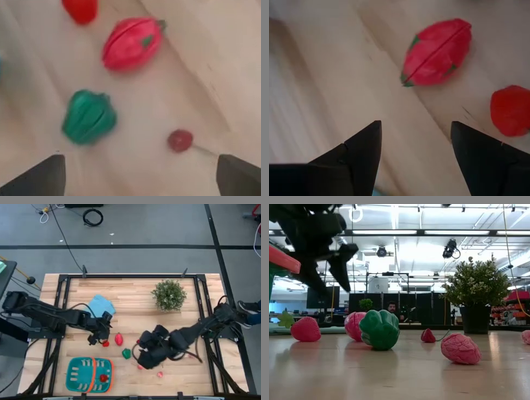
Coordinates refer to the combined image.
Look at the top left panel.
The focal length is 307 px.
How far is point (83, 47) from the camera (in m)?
0.352
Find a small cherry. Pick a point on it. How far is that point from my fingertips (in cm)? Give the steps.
Where the fingertips would meet: at (146, 163), depth ~ 10.9 cm
Small cherry: at (181, 140), depth ~ 30.9 cm
Forward = object depth - fingertip depth = 30.9 - 10.9 = 20.0 cm
Right of the fingertips ~ 5.4 cm
Down from the fingertips ~ 1.1 cm
Total distance = sqrt(forward**2 + right**2 + down**2) = sqrt(20.0**2 + 5.4**2 + 1.1**2) = 20.7 cm
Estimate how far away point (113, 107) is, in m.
0.334
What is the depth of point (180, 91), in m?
0.335
